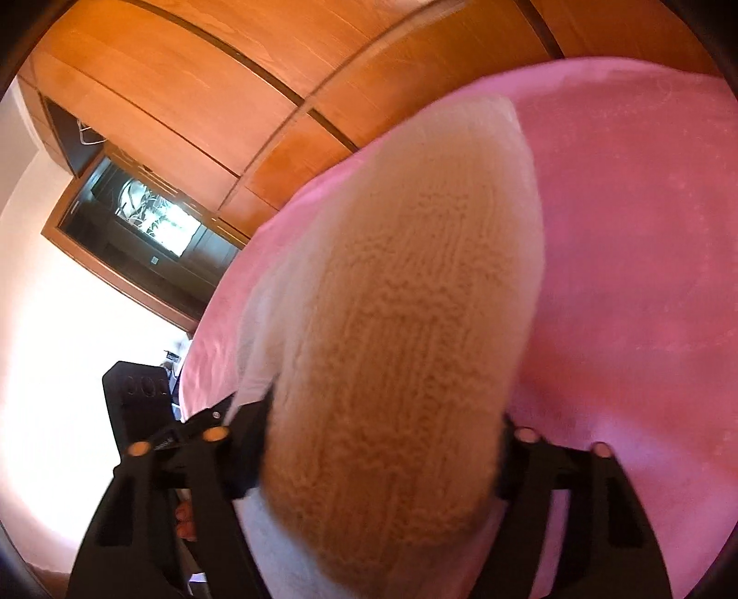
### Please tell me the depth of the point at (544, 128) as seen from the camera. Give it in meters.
Around 0.156 meters.

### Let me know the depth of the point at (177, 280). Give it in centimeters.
It's 306.2 centimeters away.

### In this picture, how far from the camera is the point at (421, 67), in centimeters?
24.0 centimeters, roughly.

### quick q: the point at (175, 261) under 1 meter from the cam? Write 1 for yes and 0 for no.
0

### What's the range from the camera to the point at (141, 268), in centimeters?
Around 274.2 centimeters.

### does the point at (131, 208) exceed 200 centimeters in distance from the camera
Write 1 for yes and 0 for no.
1

